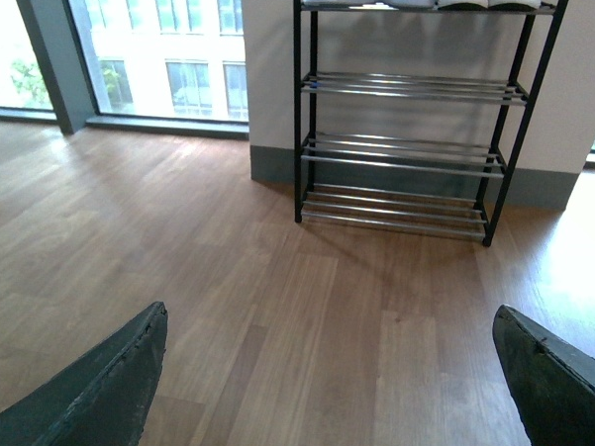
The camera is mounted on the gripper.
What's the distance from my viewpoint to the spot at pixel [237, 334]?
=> 30.8 inches
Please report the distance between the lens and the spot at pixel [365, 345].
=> 29.7 inches
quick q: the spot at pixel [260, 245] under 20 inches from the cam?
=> no
